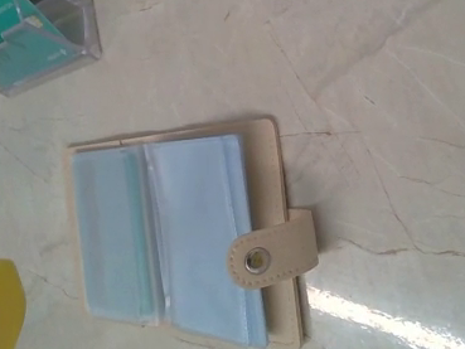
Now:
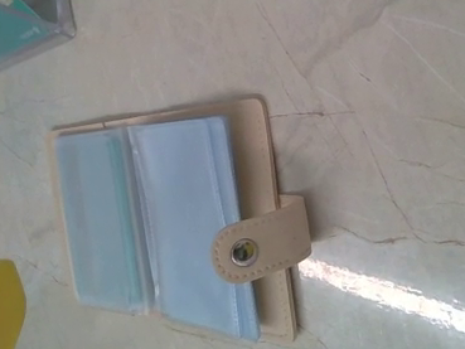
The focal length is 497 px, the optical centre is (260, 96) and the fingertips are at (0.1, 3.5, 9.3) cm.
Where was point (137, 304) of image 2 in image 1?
[148, 315]
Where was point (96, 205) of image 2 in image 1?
[110, 219]
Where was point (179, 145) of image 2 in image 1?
[194, 161]
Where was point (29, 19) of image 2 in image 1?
[57, 41]
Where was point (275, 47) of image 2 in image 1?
[286, 71]
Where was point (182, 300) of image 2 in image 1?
[192, 310]
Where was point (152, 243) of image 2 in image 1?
[164, 255]
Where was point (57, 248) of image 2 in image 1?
[69, 262]
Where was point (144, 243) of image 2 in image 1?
[156, 256]
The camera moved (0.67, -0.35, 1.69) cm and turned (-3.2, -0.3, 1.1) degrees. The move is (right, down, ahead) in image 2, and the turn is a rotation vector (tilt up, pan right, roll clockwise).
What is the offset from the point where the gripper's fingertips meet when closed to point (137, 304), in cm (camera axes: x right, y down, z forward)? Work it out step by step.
In image 1: (148, 315)
Lens distortion: small
Without the rotation = (148, 315) rotated by (3.2, 0.3, -1.1) degrees = (157, 284)
Disparity in x = 157 - 137 = 20 px
Pixels from centre = 157 - 260 = -103 px
Depth = (focal length * move right - pixels from centre * move ahead) / disparity = (497 * 0.67 - (-103) * 1.69) / 20 = (332.99 - (-174.07)) / 20 = 507.06 / 20 = 25.4 cm
Right of the camera = (x - centre x) * depth / focal length = (137 - 260) * 25.4 / 497 = -6.3 cm
Down from the camera = (y - centre y) * depth / focal length = (304 - 96) * 25.4 / 497 = 10.6 cm
From the fingertips = (right, down, depth) - fingertips = (-6.3, 10.6, 25.4) - (0.1, 3.5, 9.3) = (-6.4, 7.1, 16.1) cm
Would closing now pinch that exact spot? no
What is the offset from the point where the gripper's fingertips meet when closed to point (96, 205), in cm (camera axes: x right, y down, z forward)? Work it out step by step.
In image 1: (110, 219)
Lens distortion: small
Without the rotation = (110, 219) rotated by (3.2, 0.3, -1.1) degrees = (117, 193)
Disparity in x = 117 - 96 = 21 px
Pixels from centre = 117 - 260 = -143 px
Depth = (focal length * move right - pixels from centre * move ahead) / disparity = (497 * 0.67 - (-143) * 1.69) / 21 = (332.99 - (-241.67)) / 21 = 574.66 / 21 = 27.4 cm
Right of the camera = (x - centre x) * depth / focal length = (96 - 260) * 27.4 / 497 = -9.0 cm
Down from the camera = (y - centre y) * depth / focal length = (205 - 96) * 27.4 / 497 = 6.0 cm
From the fingertips = (right, down, depth) - fingertips = (-9.0, 6.0, 27.4) - (0.1, 3.5, 9.3) = (-9.1, 2.5, 18.1) cm
Would closing now pinch that exact spot? no
